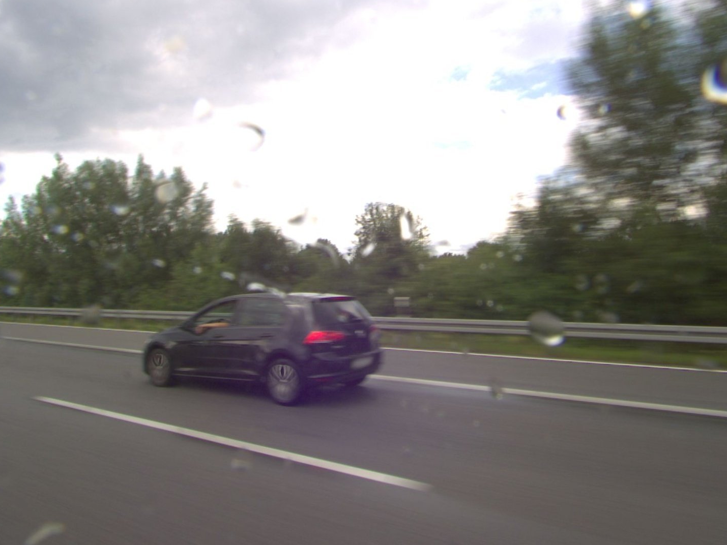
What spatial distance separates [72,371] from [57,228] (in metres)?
21.4

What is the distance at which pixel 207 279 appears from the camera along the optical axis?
2394 centimetres

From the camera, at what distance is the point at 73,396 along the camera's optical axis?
723 centimetres

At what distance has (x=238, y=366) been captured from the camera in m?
6.91

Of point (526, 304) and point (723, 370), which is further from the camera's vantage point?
point (526, 304)

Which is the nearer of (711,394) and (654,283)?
(711,394)

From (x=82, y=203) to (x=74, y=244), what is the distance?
2.36 metres

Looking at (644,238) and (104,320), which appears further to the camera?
(104,320)

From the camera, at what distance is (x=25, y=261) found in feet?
103

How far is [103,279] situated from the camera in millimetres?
28389

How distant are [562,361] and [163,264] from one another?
24.4 meters

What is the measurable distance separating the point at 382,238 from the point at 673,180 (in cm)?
944

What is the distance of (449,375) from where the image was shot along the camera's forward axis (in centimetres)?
874

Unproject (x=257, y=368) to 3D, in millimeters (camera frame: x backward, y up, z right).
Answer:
(-6690, -1242, -1433)

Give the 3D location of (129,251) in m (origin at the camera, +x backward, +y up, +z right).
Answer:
(-28.86, 1.16, -13.49)

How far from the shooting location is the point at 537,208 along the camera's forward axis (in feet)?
53.4

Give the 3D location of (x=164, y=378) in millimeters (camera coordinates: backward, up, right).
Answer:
(-8583, -1767, -3446)

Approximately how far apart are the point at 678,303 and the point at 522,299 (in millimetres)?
3841

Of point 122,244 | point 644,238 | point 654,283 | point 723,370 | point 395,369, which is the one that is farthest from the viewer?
point 122,244

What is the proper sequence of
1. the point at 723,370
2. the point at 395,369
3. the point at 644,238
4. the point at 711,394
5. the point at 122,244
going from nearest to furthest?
the point at 395,369 < the point at 711,394 < the point at 723,370 < the point at 644,238 < the point at 122,244

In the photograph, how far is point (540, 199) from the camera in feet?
53.6

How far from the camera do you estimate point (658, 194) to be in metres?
13.3

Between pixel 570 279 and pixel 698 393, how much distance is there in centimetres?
766
